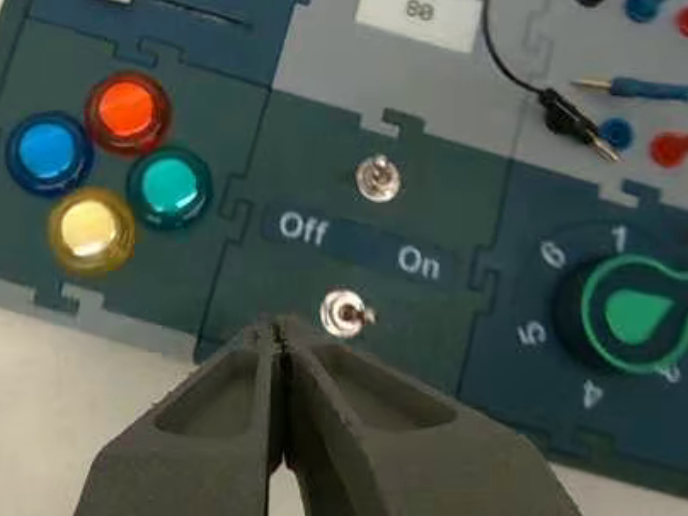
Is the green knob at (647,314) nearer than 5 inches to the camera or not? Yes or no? no
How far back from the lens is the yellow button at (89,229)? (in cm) 25.8 centimetres
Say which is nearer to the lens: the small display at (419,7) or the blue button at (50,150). the blue button
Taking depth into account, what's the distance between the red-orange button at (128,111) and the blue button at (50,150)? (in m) 0.032 metres
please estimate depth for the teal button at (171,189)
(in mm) 265 millimetres
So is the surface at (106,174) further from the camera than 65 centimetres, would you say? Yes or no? no
